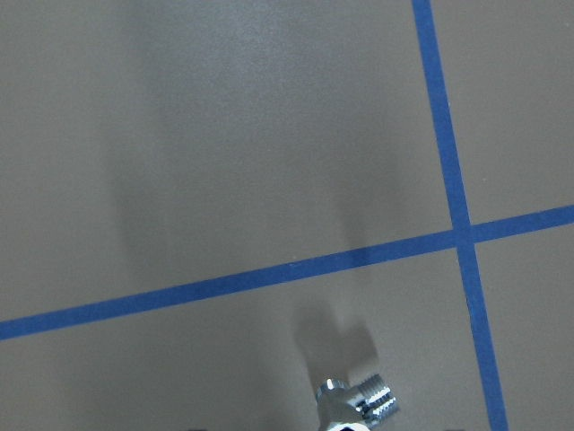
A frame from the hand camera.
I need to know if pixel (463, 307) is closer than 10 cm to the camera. No
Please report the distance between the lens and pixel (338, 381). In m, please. Roughly 0.224 m
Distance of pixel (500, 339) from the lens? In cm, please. Roughly 22.9 cm
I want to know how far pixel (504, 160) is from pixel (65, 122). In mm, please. Roughly 241 mm
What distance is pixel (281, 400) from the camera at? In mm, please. Roughly 229 mm
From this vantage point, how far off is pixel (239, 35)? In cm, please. Roughly 22.5 cm
